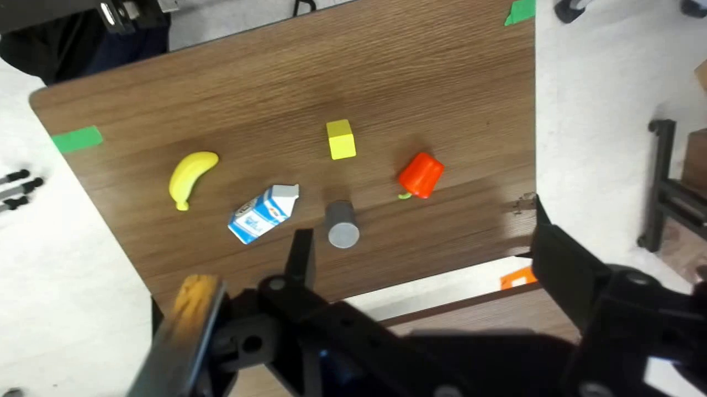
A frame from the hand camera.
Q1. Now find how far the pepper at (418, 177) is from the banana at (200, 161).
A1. It comes to 291 mm.

